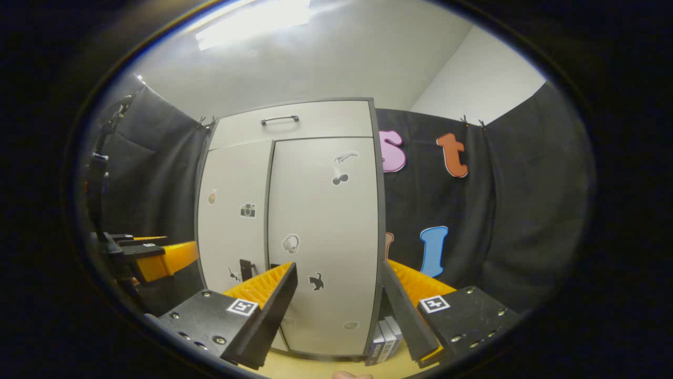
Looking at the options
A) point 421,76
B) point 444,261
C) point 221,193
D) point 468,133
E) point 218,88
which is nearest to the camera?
point 221,193

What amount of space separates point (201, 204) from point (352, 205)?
16.50 inches

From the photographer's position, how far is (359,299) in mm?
319

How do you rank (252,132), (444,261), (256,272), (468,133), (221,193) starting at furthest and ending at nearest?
(468,133)
(444,261)
(252,132)
(221,193)
(256,272)

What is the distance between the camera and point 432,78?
1.306 m

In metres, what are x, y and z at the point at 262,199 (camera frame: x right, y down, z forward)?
(-0.171, 0.015, 0.357)

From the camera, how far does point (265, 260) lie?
0.331 meters

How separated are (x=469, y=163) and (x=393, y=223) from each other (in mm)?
554

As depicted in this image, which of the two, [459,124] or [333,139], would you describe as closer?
[333,139]

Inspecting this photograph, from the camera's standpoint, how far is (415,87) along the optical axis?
1.473 metres

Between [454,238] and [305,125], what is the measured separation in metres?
0.804

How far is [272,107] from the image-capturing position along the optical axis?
43.7 centimetres

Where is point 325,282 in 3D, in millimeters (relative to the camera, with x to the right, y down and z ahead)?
(-28, 224, 329)

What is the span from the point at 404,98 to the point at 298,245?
2.203 meters

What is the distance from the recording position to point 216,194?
367mm

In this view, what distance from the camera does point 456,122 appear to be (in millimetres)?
735

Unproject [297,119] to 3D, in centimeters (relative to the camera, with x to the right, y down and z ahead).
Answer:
(-11.1, -23.0, 41.6)

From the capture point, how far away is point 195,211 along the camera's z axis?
1.168 feet

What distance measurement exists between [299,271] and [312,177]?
0.804 feet

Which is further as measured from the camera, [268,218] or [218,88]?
[218,88]

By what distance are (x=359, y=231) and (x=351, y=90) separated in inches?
75.71

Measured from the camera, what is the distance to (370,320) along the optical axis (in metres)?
0.305

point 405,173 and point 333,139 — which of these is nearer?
point 333,139
